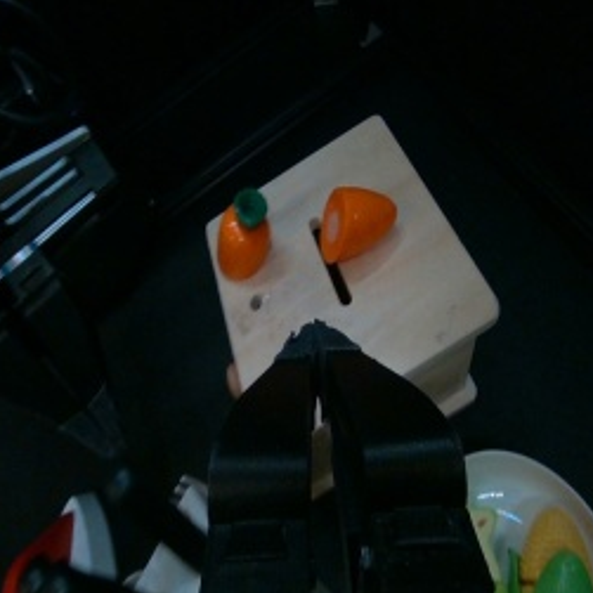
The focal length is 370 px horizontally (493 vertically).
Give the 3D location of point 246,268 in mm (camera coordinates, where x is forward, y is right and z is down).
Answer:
(237, -32, -13)

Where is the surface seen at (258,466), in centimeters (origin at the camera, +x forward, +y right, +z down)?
(7.2, -0.7, 2.5)

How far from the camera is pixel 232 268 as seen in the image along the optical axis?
0.239 meters

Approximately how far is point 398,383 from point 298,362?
29 mm

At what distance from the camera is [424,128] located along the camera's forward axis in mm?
393

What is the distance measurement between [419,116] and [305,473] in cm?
39.3

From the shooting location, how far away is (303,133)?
444 millimetres

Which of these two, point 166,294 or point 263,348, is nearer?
point 263,348

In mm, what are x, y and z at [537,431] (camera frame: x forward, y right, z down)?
(253, 166, 70)

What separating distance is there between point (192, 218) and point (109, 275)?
10.1cm

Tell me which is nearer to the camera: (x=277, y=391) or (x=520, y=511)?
(x=277, y=391)

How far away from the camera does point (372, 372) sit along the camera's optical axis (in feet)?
0.334

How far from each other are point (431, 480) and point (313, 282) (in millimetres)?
160

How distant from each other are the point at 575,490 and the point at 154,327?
1.211ft

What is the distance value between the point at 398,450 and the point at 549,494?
222 mm

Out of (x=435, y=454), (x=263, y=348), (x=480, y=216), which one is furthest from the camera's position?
(x=480, y=216)

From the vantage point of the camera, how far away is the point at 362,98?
438mm

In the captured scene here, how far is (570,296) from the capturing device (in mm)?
282

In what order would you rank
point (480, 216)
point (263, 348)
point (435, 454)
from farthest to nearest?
point (480, 216), point (263, 348), point (435, 454)

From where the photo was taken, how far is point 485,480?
9.52 inches

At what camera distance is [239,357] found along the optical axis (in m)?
0.222

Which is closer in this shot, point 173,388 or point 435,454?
point 435,454

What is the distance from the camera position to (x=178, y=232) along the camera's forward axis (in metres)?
0.430
